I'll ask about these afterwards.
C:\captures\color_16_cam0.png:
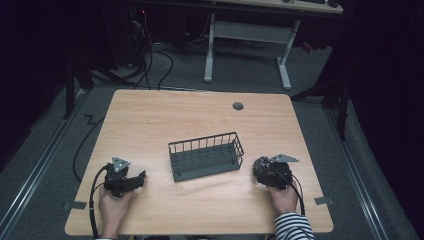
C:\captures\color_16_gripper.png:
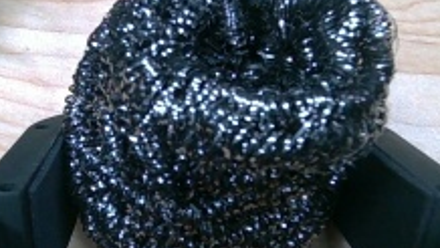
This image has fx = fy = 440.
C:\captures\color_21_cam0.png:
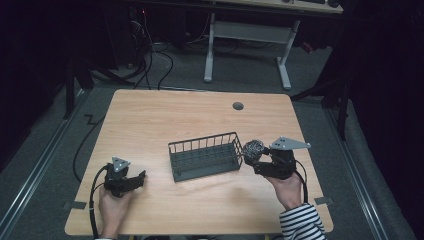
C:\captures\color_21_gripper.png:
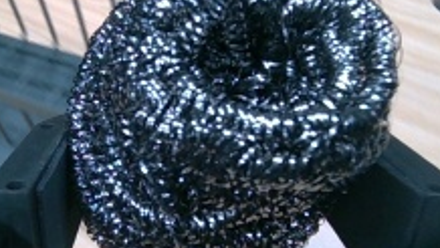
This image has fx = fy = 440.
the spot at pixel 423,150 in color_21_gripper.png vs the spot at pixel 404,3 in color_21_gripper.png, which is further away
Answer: spot at pixel 404,3 in color_21_gripper.png
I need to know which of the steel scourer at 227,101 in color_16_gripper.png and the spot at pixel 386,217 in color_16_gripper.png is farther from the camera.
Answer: spot at pixel 386,217 in color_16_gripper.png
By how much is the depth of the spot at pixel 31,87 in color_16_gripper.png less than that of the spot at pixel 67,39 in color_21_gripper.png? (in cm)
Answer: 24.1
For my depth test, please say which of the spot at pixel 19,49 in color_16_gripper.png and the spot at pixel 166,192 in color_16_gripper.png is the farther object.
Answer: spot at pixel 19,49 in color_16_gripper.png
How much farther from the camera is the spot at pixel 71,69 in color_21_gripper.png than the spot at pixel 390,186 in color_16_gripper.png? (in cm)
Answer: 20.7
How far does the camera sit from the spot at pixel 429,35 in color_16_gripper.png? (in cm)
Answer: 13.7
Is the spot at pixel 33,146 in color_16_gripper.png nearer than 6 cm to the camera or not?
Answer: No
